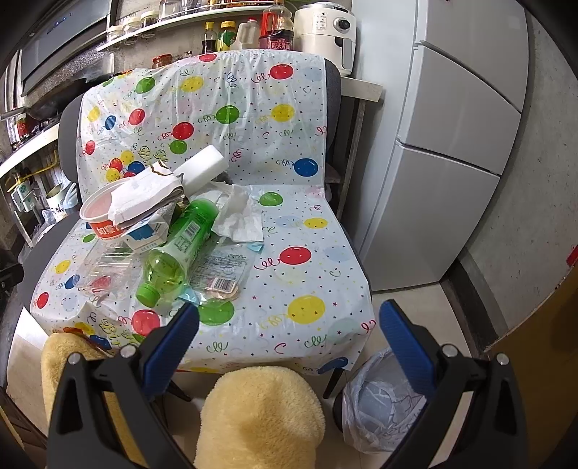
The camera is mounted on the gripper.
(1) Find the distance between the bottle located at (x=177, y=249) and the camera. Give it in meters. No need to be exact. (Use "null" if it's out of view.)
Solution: 0.28 m
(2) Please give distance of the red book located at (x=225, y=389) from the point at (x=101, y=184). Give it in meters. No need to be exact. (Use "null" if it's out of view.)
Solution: null
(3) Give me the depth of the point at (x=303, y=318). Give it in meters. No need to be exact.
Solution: 0.28 m
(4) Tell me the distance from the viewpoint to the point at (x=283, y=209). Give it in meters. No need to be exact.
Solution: 0.48 m
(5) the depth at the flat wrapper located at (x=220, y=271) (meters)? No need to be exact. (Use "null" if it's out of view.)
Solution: 0.34 m
